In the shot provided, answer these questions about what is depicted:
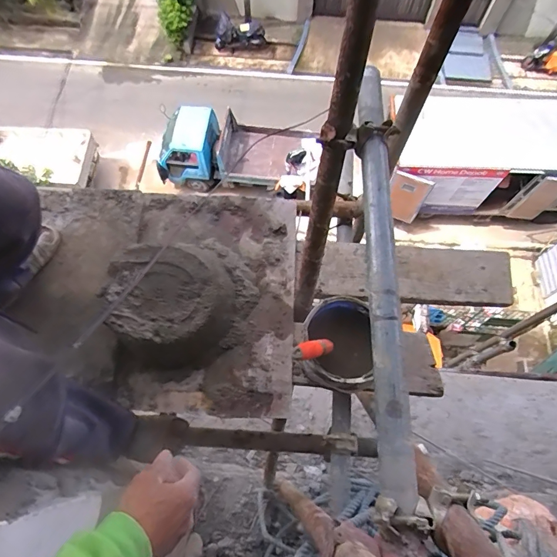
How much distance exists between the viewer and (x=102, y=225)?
42.62 inches

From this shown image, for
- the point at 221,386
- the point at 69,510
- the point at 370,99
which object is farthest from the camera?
the point at 221,386

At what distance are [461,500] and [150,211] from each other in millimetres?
943

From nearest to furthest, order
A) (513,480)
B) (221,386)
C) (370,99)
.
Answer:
(370,99) < (221,386) < (513,480)

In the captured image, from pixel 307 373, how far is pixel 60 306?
2.004ft

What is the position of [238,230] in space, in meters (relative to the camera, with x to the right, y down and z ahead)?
(-0.107, -0.129, 1.097)

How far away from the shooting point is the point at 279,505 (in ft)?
5.356

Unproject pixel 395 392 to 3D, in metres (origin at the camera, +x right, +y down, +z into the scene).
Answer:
(0.165, 0.161, 0.576)

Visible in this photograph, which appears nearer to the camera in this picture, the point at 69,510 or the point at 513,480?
the point at 69,510

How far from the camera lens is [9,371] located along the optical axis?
1.876 ft

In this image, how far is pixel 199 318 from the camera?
918mm

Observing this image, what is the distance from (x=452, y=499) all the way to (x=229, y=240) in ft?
2.555

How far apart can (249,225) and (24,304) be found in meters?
0.585

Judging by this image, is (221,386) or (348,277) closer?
(221,386)

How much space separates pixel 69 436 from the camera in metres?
0.809

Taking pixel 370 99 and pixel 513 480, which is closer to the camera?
pixel 370 99

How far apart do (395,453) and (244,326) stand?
0.534 m

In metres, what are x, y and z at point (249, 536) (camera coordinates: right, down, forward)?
(-0.117, 1.042, 1.648)

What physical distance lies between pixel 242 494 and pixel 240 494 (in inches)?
0.44

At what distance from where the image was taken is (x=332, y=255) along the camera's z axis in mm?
1095

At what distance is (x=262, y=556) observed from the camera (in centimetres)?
161.0

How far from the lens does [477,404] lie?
187.4 cm

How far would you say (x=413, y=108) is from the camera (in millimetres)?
909
